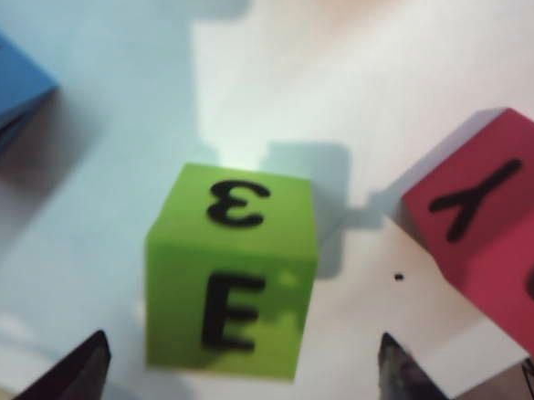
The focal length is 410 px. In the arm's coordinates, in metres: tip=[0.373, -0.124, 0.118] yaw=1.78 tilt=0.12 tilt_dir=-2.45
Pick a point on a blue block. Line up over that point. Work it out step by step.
Blue block: at (15, 85)
Where the gripper would land: (255, 276)
Offset right in the image ≈ -0.079 m
Offset up in the image ≈ 0.046 m
Image right, in the arm's axes = (cos(yaw), sin(yaw)) = (cos(1.78), sin(1.78)) = (-0.208, 0.978)
Image up, in the arm's axes = (-sin(yaw), cos(yaw)) = (-0.978, -0.208)
Move = offset right × image right + offset up × image up = -0.079 × (-0.208, 0.978) + 0.046 × (-0.978, -0.208) = (-0.029, -0.087) m
New position = tip + move = (0.373, -0.124) + (-0.029, -0.087) = (0.344, -0.211) m
Length of the move = √((-0.029)² + (-0.087)²) = 0.092 m
Lined up to begin with (within 0.02 m)? 0.092 ≥ 0.02, so no
